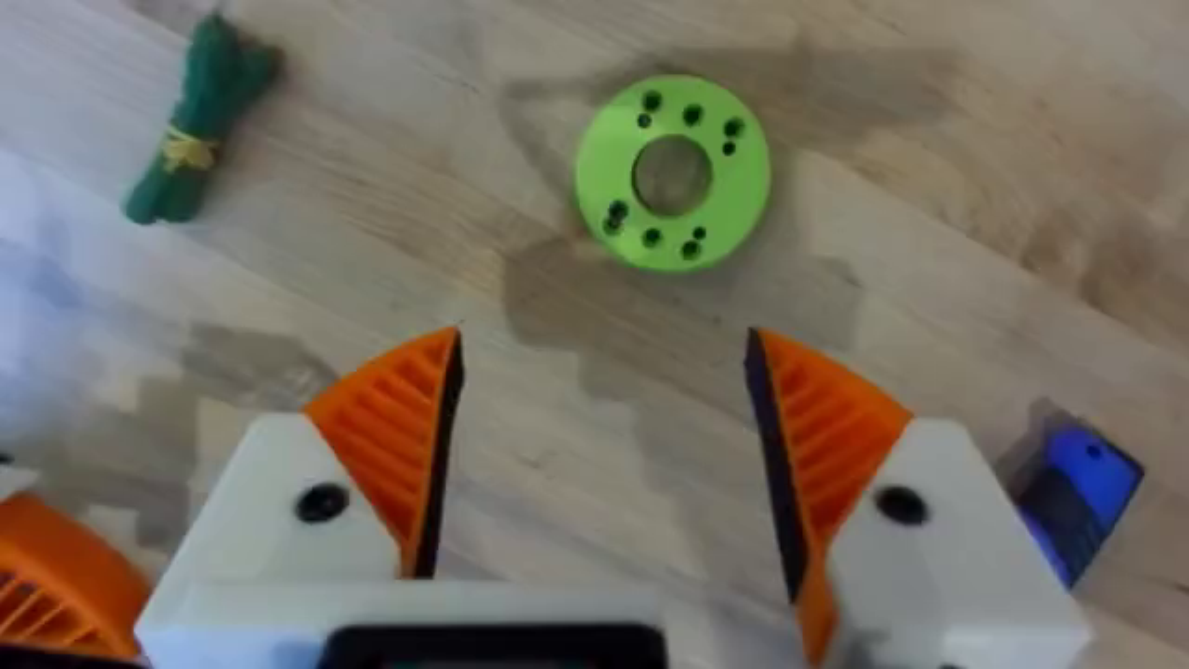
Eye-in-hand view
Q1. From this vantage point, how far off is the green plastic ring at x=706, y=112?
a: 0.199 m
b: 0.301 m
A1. b

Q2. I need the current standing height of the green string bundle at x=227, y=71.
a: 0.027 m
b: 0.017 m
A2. a

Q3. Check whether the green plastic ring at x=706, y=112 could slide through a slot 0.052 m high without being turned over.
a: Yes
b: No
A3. a

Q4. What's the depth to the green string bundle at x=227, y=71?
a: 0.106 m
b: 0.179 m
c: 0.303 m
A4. c

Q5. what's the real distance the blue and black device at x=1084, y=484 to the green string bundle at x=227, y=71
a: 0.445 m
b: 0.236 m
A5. a

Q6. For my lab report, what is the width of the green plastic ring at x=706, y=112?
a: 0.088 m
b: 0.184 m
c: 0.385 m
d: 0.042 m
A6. a

